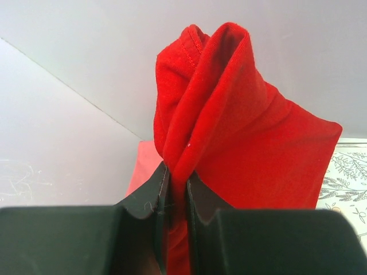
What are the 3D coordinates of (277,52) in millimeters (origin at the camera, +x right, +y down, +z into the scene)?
(112, -98, 253)

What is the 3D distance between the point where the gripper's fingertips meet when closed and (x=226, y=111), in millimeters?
49

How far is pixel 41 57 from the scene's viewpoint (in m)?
0.38

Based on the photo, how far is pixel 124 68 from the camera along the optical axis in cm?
35.5

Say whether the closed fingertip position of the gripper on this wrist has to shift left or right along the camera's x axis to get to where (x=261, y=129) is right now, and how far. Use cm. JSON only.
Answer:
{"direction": "right", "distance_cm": 6.0}

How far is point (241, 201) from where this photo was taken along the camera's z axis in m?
0.16

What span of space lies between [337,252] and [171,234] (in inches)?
3.86

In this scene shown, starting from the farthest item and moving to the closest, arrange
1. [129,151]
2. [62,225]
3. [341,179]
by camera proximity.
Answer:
[129,151] > [341,179] > [62,225]

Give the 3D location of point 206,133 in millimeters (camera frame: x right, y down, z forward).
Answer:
(14, -3, 113)

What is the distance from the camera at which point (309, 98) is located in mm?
302

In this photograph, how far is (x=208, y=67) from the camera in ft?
0.39

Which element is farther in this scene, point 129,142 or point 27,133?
point 129,142

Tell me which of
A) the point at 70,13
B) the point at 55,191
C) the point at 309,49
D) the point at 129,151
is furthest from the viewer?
the point at 129,151

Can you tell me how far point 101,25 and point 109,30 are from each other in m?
0.01

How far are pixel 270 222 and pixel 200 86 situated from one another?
93mm

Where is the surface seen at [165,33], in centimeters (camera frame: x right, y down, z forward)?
(-1.6, -12.9, 27.3)

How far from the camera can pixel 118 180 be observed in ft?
1.74

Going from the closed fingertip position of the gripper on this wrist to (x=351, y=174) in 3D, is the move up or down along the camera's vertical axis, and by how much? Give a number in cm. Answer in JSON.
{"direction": "down", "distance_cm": 3.4}

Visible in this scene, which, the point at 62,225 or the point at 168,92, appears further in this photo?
the point at 168,92

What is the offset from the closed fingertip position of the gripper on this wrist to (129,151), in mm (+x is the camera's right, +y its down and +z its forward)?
(-123, 10, 415)

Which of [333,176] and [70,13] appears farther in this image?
[333,176]

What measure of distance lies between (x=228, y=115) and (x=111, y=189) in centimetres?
44.1

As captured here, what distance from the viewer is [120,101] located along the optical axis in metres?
0.45

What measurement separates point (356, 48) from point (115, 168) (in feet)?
1.56

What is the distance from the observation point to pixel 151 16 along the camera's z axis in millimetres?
257

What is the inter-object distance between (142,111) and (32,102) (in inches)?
7.74

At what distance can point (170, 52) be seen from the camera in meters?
0.13
